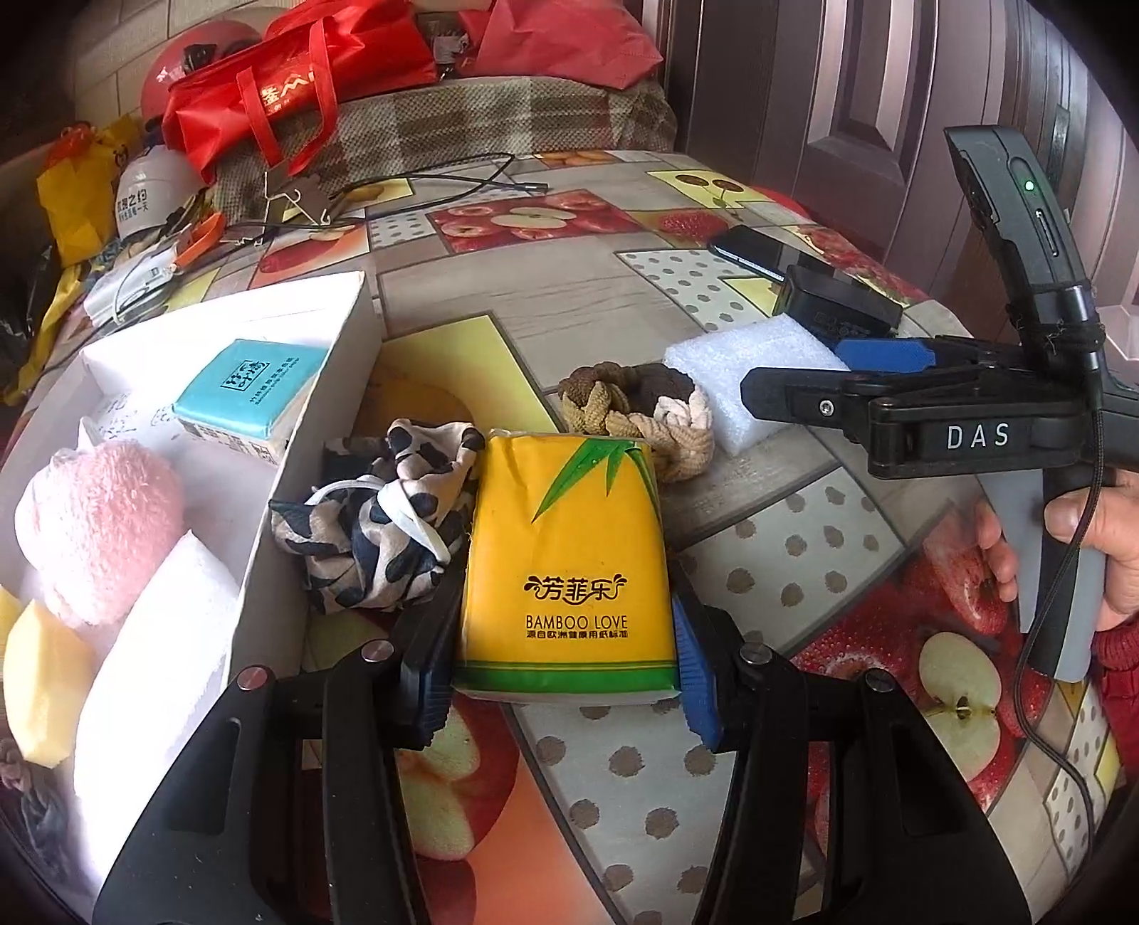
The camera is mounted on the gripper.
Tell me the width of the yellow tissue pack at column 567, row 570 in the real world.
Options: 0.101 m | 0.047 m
0.047 m
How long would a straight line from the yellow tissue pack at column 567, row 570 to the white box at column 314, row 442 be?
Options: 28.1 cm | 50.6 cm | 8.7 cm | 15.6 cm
8.7 cm
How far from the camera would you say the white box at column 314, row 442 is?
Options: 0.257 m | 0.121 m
0.121 m
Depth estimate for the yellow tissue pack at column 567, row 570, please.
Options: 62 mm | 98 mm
98 mm
